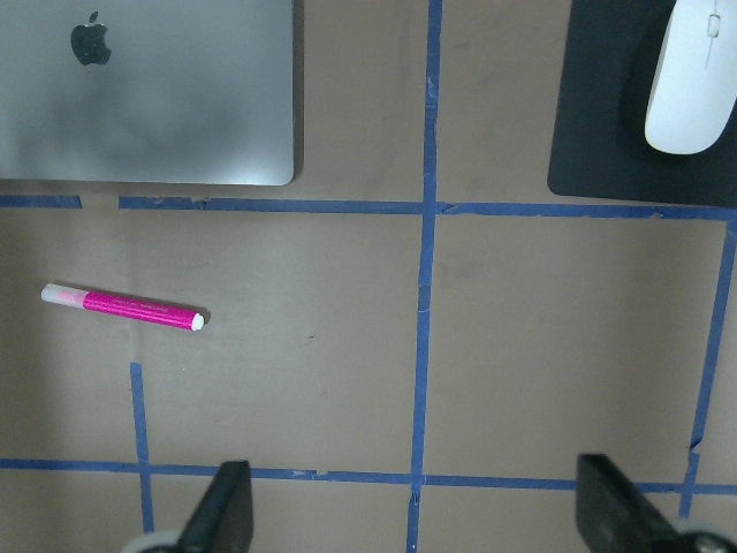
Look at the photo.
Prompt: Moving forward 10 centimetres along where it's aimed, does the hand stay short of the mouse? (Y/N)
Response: Y

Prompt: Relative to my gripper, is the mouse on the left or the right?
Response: right

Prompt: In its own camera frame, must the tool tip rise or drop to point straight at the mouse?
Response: up

